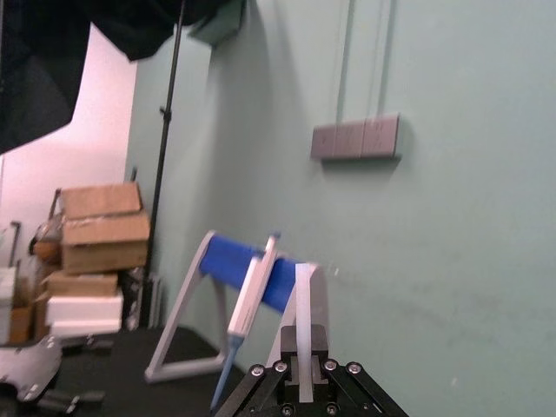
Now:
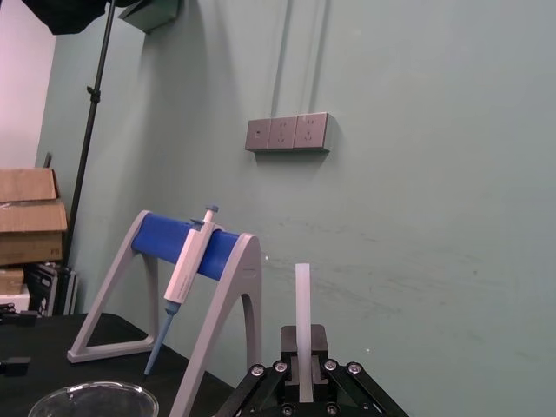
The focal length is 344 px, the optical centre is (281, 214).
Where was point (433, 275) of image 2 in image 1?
[536, 302]
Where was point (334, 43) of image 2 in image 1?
[402, 36]
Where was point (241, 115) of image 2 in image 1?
[306, 123]
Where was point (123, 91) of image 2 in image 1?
[194, 106]
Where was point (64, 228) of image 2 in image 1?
[147, 237]
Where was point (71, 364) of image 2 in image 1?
[147, 385]
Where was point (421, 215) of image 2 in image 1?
[517, 229]
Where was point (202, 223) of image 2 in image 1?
[264, 252]
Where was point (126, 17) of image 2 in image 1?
[194, 34]
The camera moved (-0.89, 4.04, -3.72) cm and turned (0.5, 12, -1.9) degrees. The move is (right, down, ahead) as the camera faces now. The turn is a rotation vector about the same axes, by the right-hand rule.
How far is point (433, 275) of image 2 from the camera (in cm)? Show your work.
Same point in image 1: (536, 302)
Lens distortion: small
Without the rotation = (536, 302) rotated by (-0.5, -12, 1.9) degrees = (436, 301)
Parallax in y = 301 - 275 = 26 px
Pixels from centre = 301 - 214 = 87 px
Depth = (focal length * move down - pixels from centre * move ahead) / parallax = (344 * 4.04 - 87 * (-3.72)) / 26 = (1389.76 - (-323.64)) / 26 = 1713.4 / 26 = 65.9 cm
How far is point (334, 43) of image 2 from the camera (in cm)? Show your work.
Same point in image 1: (402, 36)
Lens distortion: small
Without the rotation = (402, 36) rotated by (-0.5, -12, 1.9) degrees = (331, 51)
Parallax in y = 51 - 43 = 8 px, too small to triangulate
Estimated depth: about 87.2 cm
